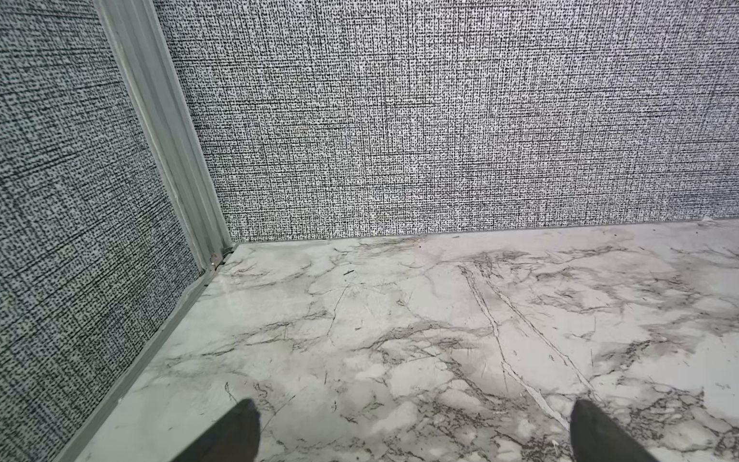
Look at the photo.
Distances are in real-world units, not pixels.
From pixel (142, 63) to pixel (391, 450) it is 49.0 centimeters.
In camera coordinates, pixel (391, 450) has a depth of 24.1 centimeters.
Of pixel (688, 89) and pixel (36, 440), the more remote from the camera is pixel (688, 89).
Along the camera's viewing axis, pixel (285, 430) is 26.5 centimeters out.
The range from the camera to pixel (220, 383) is 31.1 centimeters.
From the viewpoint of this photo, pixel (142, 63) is 43.3 centimeters away.
